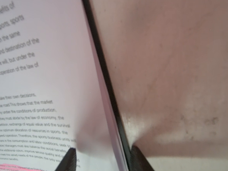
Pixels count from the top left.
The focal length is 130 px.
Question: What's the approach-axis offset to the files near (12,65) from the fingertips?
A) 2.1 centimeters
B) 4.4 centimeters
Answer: A)

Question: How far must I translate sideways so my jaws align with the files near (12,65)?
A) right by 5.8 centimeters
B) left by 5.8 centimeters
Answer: B)

